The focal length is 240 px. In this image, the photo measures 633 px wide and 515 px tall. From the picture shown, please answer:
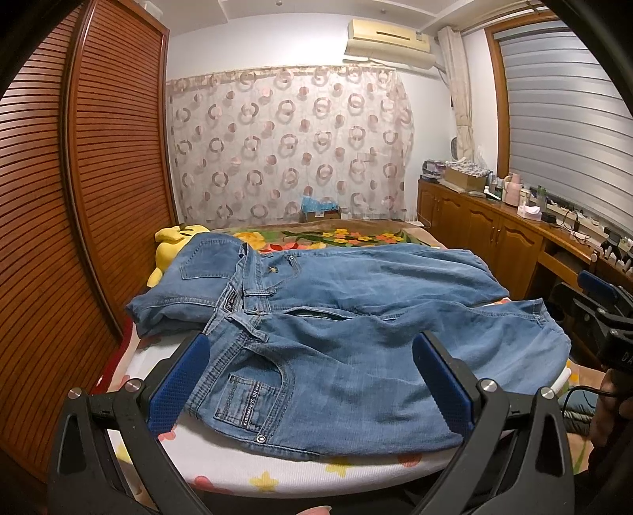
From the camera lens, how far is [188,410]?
0.643ft

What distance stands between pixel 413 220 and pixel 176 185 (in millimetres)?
2270

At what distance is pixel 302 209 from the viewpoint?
207.5cm

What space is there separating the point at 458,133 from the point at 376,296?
214.3 cm

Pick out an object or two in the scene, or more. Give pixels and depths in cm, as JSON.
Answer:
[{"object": "bed", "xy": [237, 472], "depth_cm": 15.7}]

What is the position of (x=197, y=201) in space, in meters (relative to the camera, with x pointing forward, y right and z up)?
(1.993, -1.020, 0.590)

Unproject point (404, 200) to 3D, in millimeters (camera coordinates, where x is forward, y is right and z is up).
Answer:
(2147, 888, 631)

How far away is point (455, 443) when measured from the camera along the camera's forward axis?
15.4cm

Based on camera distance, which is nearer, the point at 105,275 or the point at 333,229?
the point at 105,275

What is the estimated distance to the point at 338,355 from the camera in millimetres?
279

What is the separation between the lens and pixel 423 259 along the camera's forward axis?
46.9 centimetres

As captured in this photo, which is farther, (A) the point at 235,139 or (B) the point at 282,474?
(A) the point at 235,139

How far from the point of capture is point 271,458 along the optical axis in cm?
17.3

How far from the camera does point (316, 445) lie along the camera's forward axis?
0.177 metres

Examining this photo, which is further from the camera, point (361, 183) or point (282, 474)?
point (361, 183)

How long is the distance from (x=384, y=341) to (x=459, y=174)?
180.5 centimetres

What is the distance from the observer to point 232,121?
5.688 ft

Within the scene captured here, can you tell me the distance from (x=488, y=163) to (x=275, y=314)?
2.148 m
